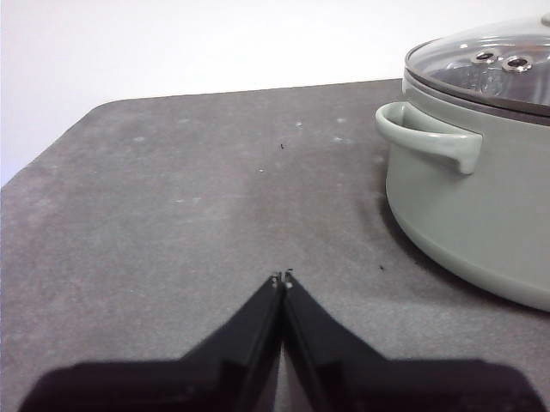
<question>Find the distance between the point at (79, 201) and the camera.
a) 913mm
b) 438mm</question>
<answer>b)</answer>
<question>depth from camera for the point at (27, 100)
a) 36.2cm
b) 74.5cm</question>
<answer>b)</answer>
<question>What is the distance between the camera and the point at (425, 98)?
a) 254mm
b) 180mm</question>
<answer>a)</answer>
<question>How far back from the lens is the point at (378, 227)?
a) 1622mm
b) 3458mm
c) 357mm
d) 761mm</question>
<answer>c)</answer>
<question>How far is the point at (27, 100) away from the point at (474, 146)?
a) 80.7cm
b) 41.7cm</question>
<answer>a)</answer>
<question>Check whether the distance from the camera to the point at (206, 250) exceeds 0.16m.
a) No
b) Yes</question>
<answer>b)</answer>
